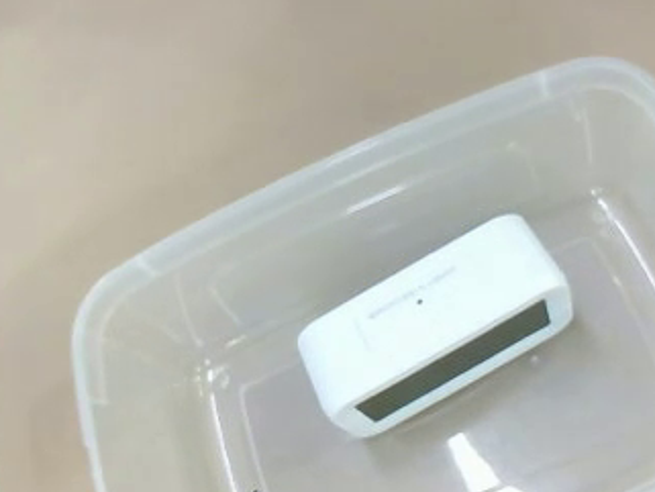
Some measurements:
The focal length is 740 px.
The point at (x=235, y=386) lies at a distance from the bare white unwrapped clock near (x=433, y=323) of about 16 centimetres.
The bare white unwrapped clock near (x=433, y=323) appears at a camera distance of 35 centimetres.
The depth of the point at (x=456, y=333) is 34 centimetres.
The Euclidean distance from the point at (x=572, y=99) to the point at (x=347, y=335) measures 16 centimetres.
The straight-line distance between the point at (x=356, y=52) and the point at (x=456, y=333) is 27 centimetres.
The distance between the lens and the point at (x=356, y=52) is 53 centimetres.
Depth-wise, of the point at (x=347, y=335) and the point at (x=235, y=386), the nearer is the point at (x=347, y=335).
